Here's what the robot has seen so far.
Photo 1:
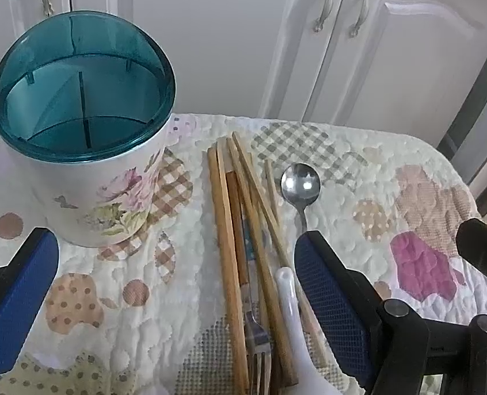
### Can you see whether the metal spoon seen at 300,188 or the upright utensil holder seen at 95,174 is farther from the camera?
The metal spoon is further.

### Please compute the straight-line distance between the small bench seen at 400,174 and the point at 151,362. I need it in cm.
It comes to 32.6 centimeters.

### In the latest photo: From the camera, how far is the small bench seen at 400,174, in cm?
The depth is 38.8 centimeters.

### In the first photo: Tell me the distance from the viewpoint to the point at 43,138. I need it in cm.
19.4 centimeters.

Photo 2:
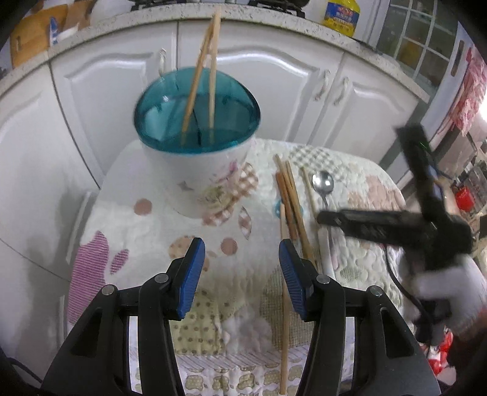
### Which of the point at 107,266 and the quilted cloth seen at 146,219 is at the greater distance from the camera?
The farther one is the quilted cloth seen at 146,219.

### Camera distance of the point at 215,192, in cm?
Depth: 18.4 centimeters.

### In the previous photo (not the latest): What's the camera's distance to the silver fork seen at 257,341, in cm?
Close to 24.0 centimeters.

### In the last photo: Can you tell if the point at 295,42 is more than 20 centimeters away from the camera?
yes

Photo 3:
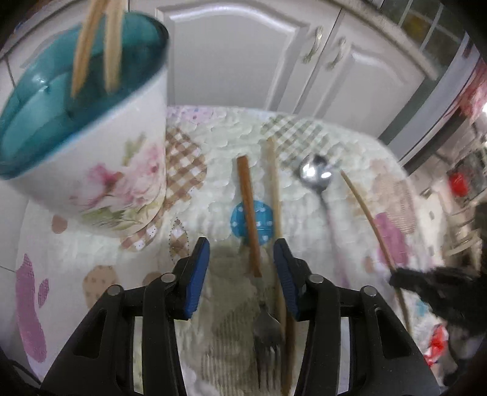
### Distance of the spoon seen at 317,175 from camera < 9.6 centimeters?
no

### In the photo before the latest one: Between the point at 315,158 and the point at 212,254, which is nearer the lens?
Closer: the point at 212,254

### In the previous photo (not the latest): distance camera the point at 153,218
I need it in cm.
Roughly 21.5 centimeters from the viewpoint.

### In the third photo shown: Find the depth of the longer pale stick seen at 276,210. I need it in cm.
16.8 centimeters from the camera.

